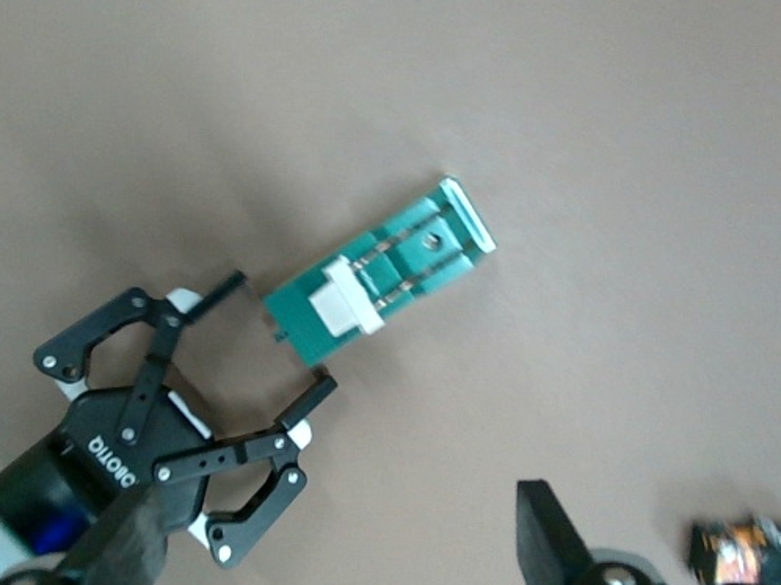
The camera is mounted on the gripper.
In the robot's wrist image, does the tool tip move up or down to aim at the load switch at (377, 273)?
Up.
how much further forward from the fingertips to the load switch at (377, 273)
152mm.
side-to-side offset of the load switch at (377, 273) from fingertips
Right by 12mm.
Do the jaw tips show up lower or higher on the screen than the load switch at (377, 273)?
Lower.
